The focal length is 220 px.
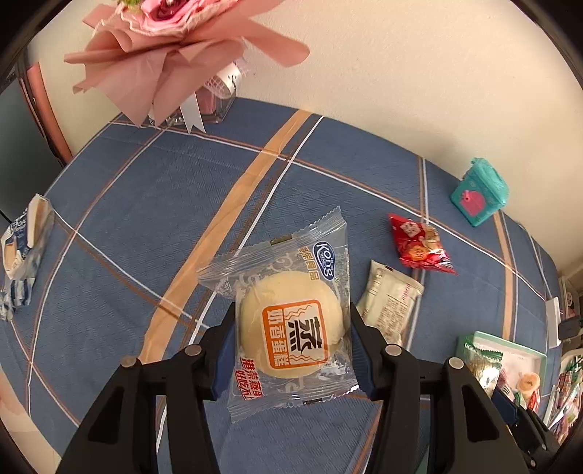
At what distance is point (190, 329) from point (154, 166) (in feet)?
0.760

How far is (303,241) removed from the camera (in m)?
0.106

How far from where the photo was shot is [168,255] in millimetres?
208

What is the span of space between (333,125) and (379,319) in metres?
0.315

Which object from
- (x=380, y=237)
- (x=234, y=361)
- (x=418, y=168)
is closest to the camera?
(x=234, y=361)

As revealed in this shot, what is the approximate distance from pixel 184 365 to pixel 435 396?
0.309 feet

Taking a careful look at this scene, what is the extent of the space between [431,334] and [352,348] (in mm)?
174

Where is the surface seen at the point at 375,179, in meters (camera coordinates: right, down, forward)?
(0.117, -0.098, 0.284)

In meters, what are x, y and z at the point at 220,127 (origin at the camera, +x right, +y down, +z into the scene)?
(-0.112, -0.198, 0.308)

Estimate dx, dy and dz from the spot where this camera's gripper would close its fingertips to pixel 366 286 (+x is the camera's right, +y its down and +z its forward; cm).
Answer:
(7.7, 0.2, 8.6)

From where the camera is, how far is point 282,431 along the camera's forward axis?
0.490 feet

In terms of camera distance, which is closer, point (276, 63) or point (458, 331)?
point (458, 331)

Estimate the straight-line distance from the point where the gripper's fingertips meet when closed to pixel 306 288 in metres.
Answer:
0.041

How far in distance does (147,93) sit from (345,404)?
398mm

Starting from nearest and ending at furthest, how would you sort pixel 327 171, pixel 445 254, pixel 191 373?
pixel 191 373 → pixel 445 254 → pixel 327 171

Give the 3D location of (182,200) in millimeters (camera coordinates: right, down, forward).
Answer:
(-127, -59, 238)

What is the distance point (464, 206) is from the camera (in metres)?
0.277

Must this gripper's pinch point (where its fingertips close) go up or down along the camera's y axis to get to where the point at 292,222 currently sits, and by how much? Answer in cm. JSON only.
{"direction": "up", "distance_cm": 6.5}

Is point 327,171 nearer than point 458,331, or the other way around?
point 458,331

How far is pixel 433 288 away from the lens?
8.71 inches

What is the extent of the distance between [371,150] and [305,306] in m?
0.316

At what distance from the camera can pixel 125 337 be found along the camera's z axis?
0.163 m

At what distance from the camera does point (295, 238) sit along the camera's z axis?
0.108 m

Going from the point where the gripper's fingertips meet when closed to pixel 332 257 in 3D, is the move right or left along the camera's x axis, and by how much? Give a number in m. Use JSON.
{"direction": "right", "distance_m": 0.021}

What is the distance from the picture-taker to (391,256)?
0.233 meters

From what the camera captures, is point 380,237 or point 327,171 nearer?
point 380,237

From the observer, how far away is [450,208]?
0.939ft
